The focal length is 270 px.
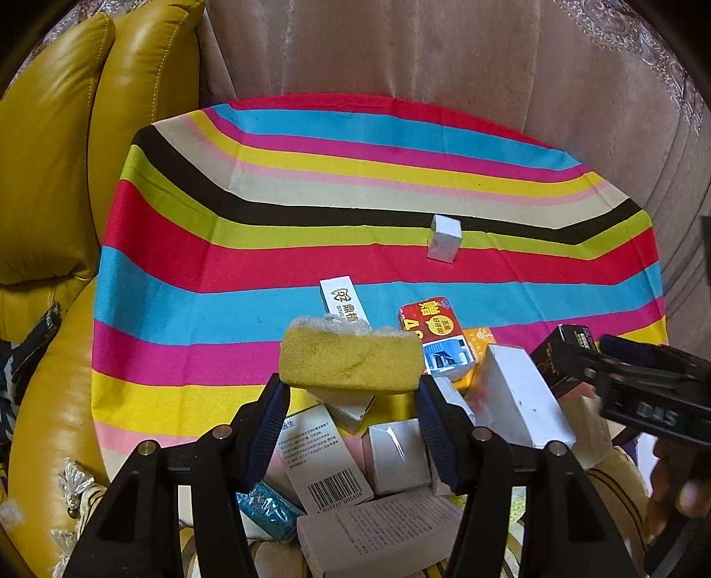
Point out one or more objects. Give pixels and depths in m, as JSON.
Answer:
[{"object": "striped cloth", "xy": [311, 213], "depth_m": 0.352}, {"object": "yellow sponge", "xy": [350, 362], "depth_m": 0.104}, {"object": "small white cube", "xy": [444, 237], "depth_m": 0.291}, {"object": "barcoded carton", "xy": [320, 458], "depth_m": 0.134}, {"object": "blue glittery packet", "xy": [266, 511], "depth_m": 0.116}, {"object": "red carton", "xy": [433, 331], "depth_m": 0.180}]

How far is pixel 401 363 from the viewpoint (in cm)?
10.7

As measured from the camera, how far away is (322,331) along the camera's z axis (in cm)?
10.8

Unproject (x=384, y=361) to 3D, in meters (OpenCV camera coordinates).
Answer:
(0.014, 0.022, 0.106)

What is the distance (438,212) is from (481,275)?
0.469ft

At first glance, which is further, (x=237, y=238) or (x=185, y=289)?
(x=237, y=238)

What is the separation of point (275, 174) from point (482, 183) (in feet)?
1.275

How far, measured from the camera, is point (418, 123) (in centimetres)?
43.9

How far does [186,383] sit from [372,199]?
0.345 m

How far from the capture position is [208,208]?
0.955ft

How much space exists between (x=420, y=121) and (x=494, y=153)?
18.2cm

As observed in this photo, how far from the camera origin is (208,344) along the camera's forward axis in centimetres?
21.7

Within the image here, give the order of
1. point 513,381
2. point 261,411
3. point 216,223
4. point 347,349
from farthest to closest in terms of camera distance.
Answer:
point 216,223 → point 513,381 → point 347,349 → point 261,411

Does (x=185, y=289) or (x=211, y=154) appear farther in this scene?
(x=211, y=154)

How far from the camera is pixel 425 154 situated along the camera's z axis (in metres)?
0.457

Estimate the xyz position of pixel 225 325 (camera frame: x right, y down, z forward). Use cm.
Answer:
(-11.4, 1.9, 23.2)

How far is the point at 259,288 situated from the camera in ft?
0.863

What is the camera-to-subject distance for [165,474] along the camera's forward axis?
0.056 m
